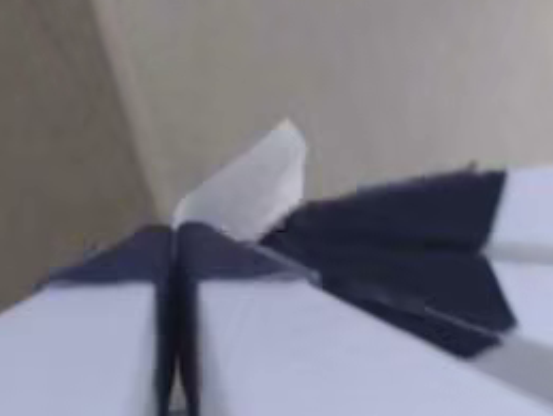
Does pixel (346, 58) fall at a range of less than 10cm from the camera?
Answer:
No.
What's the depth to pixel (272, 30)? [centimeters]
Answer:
Around 22.8cm.
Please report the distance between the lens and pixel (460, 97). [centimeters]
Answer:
Around 30.0cm.
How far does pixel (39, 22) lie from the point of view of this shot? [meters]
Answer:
Around 0.186m.
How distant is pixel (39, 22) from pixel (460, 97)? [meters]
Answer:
Around 0.135m.
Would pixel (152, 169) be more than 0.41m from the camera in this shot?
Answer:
No.
